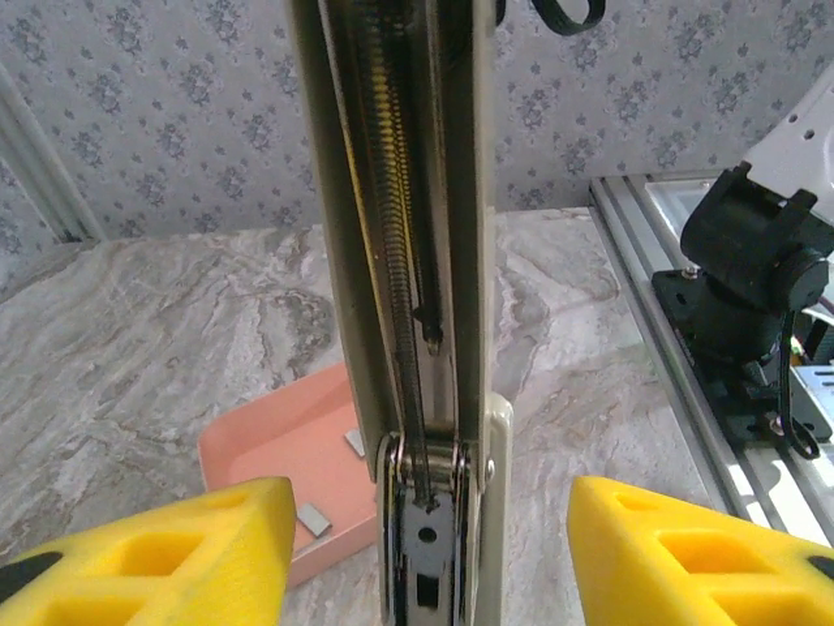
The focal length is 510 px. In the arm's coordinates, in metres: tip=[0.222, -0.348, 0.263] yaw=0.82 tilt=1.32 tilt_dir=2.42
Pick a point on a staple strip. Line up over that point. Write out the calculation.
Staple strip: pixel (312, 522)
Going straight down, the gripper lands at: (430, 506)
Error right in the picture ~ -0.108 m
Error up in the picture ~ 0.125 m (as if seen from straight overhead; perspective puts the point's pixel below the landing spot)
Picture right, in the arm's axes = (cos(yaw), sin(yaw)) = (cos(0.82), sin(0.82)) = (0.682, 0.731)
Picture up, in the arm's axes = (-sin(yaw), cos(yaw)) = (-0.731, 0.682)
Move = error right * picture right + error up * picture up = -0.108 * (0.682, 0.731) + 0.125 * (-0.731, 0.682) = (-0.165, 0.006) m
Target = tip + move = (0.222, -0.348) + (-0.165, 0.006) = (0.057, -0.342) m
Length of the move = sqrt((-0.165)**2 + 0.006**2) = 0.165 m
Lined up before moving (within 0.02 m)? 0.165 >= 0.02, so no
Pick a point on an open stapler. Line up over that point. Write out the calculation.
Open stapler: pixel (417, 261)
Going straight down, the gripper lands at: (430, 506)
Error right in the picture ~ 0.003 m
Error up in the picture ~ 0.015 m
Picture right, in the arm's axes = (cos(yaw), sin(yaw)) = (cos(0.82), sin(0.82)) = (0.682, 0.731)
Picture up, in the arm's axes = (-sin(yaw), cos(yaw)) = (-0.731, 0.682)
Move = error right * picture right + error up * picture up = 0.003 * (0.682, 0.731) + 0.015 * (-0.731, 0.682) = (-0.009, 0.012) m
Target = tip + move = (0.222, -0.348) + (-0.009, 0.012) = (0.213, -0.336) m
Length of the move = sqrt((-0.009)**2 + 0.012**2) = 0.015 m
Lined up before moving (within 0.02 m)? 0.015 < 0.02, so yes
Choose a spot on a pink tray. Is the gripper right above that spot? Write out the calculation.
Pink tray: pixel (267, 450)
Going straight down, the gripper lands at: (430, 506)
Error right in the picture ~ -0.155 m
Error up in the picture ~ 0.186 m
Picture right, in the arm's axes = (cos(yaw), sin(yaw)) = (cos(0.82), sin(0.82)) = (0.682, 0.731)
Picture up, in the arm's axes = (-sin(yaw), cos(yaw)) = (-0.731, 0.682)
Move = error right * picture right + error up * picture up = -0.155 * (0.682, 0.731) + 0.186 * (-0.731, 0.682) = (-0.242, 0.014) m
Target = tip + move = (0.222, -0.348) + (-0.242, 0.014) = (-0.020, -0.334) m
Length of the move = sqrt((-0.242)**2 + 0.014**2) = 0.242 m
Lined up (within 0.02 m)? 0.242 >= 0.02, so no
